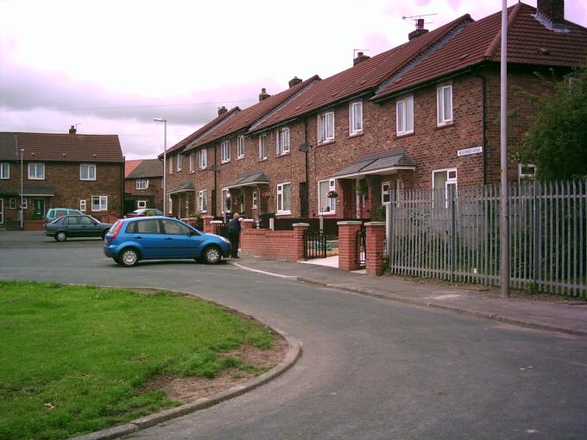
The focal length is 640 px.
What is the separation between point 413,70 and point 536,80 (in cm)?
549

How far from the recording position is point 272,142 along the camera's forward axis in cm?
3722

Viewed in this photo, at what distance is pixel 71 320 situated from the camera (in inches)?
378

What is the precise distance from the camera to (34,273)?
1819 centimetres

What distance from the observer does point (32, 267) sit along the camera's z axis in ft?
66.6

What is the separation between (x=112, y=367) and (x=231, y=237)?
57.0 feet

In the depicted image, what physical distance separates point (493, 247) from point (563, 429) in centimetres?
926

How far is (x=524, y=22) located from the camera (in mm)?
23688

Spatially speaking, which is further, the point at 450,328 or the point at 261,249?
the point at 261,249

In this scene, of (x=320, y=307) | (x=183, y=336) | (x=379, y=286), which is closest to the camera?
(x=183, y=336)

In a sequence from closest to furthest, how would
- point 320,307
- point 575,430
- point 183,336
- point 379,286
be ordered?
point 575,430 < point 183,336 < point 320,307 < point 379,286

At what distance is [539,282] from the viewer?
1289 centimetres

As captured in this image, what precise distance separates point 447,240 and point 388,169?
8.77m

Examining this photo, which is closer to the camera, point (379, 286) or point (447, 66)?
point (379, 286)

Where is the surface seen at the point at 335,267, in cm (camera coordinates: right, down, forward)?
(126, 144, 1930)

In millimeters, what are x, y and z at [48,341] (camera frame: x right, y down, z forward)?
(-3065, 1519, 8039)

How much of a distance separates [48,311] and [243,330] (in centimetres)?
344

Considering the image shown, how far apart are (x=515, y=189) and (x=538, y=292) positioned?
2.19 metres

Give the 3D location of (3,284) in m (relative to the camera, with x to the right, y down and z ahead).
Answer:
(-6.47, 1.44, 14.34)

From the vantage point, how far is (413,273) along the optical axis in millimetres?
16297

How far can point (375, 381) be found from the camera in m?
6.82

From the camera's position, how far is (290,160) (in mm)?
34438

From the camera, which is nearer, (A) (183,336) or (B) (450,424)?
(B) (450,424)
